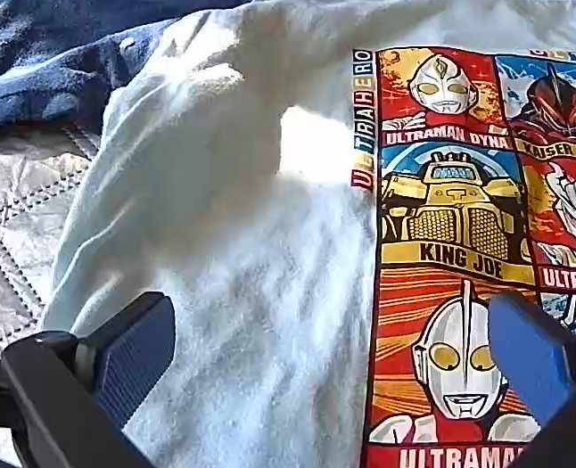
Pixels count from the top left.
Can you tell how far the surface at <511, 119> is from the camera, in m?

0.255 meters

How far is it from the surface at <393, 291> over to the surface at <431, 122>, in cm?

8.3 centimeters

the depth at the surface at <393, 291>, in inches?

7.9 inches

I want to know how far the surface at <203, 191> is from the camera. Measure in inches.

9.0 inches

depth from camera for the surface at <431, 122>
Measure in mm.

251 millimeters

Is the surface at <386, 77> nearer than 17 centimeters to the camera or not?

no

